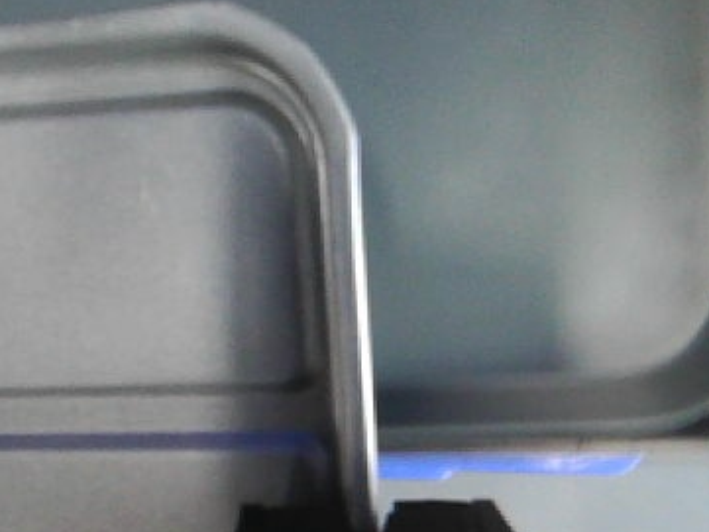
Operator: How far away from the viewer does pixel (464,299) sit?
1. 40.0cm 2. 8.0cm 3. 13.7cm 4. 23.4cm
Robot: 4. 23.4cm
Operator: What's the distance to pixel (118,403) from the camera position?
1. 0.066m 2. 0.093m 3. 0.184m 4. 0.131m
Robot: 4. 0.131m
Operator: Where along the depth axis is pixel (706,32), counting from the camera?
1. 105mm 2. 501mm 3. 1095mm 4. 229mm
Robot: 4. 229mm
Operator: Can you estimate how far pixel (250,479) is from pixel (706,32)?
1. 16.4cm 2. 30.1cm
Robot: 1. 16.4cm
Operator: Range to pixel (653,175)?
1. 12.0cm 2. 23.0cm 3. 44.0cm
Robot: 2. 23.0cm
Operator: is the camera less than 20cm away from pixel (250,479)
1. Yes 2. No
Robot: 1. Yes
